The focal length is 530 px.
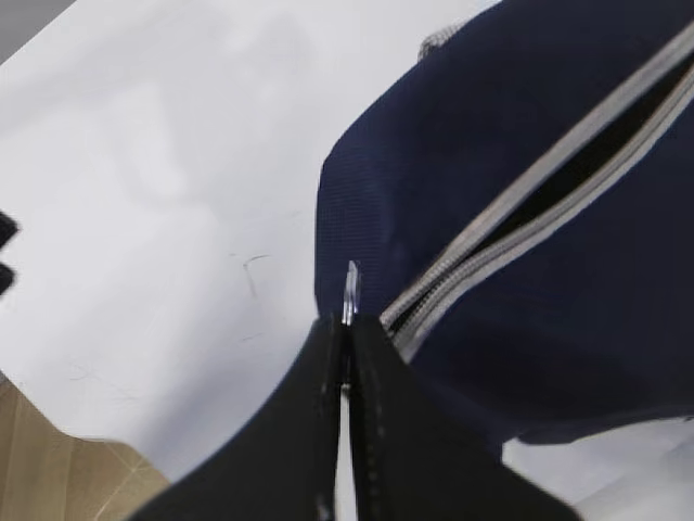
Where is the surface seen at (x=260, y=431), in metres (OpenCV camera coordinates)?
(-0.012, 0.027, 0.075)

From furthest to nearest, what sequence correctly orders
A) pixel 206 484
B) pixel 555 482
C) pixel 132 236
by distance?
pixel 132 236, pixel 555 482, pixel 206 484

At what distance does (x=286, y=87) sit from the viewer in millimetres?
506

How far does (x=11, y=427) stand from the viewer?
129.3 centimetres

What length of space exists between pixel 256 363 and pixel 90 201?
0.768 ft

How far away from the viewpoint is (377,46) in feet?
1.664

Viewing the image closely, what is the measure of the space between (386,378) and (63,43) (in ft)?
2.164

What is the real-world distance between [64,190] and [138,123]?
9.3cm

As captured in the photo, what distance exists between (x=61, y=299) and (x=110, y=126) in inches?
7.08

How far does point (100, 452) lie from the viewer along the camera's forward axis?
1.231 m

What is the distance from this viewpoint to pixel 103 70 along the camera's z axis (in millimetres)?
570

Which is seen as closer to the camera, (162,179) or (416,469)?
(416,469)

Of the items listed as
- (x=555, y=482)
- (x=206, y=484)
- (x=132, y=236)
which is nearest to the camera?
(x=206, y=484)

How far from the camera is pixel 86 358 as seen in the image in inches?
16.50

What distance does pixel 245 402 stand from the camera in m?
0.375

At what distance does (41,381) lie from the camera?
418 millimetres

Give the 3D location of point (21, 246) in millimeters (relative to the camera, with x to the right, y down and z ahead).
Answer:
(-296, 6, 484)

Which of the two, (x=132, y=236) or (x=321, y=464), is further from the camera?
(x=132, y=236)

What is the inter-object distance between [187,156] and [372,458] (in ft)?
1.502

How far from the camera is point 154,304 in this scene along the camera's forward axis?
0.427 metres

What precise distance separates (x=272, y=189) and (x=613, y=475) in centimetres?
31.8

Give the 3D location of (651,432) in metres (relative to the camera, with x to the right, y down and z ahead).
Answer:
(0.179, 0.114, 0.319)

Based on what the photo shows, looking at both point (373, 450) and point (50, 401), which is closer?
point (373, 450)
